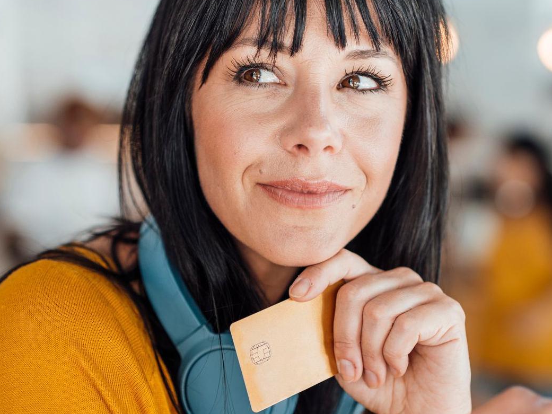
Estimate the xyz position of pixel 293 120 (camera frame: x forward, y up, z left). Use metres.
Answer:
(0.92, 0.10, -0.02)

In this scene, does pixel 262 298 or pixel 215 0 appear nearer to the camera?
pixel 215 0

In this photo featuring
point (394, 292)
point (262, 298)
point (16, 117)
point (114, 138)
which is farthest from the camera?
point (114, 138)

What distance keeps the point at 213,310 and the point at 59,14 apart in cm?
574

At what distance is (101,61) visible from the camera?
21.4 ft

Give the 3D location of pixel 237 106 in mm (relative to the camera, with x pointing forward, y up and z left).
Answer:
(944, 115, 43)

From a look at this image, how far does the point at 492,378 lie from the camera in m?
3.60

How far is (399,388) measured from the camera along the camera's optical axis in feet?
3.32

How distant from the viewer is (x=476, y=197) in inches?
281

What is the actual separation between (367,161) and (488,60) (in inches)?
296

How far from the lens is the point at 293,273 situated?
1173 millimetres

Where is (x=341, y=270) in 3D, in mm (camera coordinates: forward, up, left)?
(937, -71, -74)

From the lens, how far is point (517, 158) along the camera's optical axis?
3682 mm

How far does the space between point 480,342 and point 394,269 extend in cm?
315

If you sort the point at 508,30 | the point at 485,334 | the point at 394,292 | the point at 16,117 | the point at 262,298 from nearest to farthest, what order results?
the point at 394,292 < the point at 262,298 < the point at 485,334 < the point at 16,117 < the point at 508,30

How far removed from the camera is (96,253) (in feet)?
3.66

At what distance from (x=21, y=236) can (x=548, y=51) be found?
3983 millimetres

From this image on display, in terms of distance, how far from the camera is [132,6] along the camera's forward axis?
21.6ft

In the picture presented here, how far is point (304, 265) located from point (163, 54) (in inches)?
12.1

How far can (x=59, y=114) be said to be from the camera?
4.42 meters

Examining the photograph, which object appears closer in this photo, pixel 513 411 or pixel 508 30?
pixel 513 411

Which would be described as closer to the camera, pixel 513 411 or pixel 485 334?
pixel 513 411

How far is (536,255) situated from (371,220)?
8.03 ft
